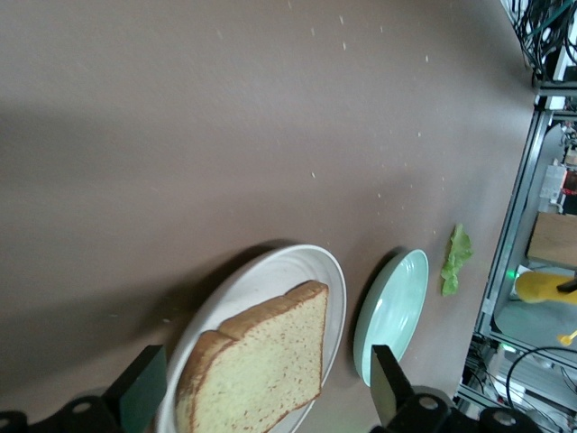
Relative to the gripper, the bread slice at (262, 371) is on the left.
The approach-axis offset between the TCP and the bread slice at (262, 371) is 99 mm.
